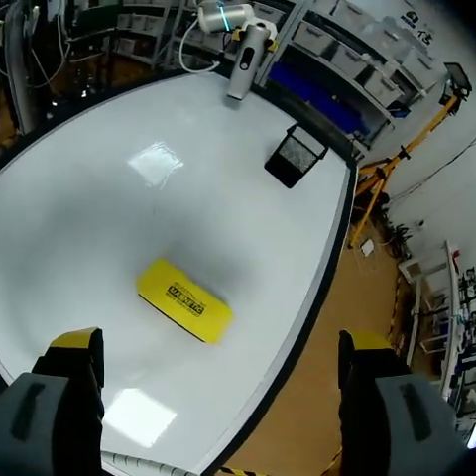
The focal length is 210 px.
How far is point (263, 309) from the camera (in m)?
0.272
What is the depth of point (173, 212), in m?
0.290
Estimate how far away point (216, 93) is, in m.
0.478
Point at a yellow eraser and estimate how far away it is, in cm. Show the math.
Position in the image: (164, 285)
Endpoints: (144, 271), (224, 330)
Span in pixels = √((224 − 144)² + (330 − 271)²) = 99 px
Real span ≈ 11.1 cm
Distance from the camera = focal length × real span ÷ span in pixels = 210 × 11.1 ÷ 99 = 23.5 cm
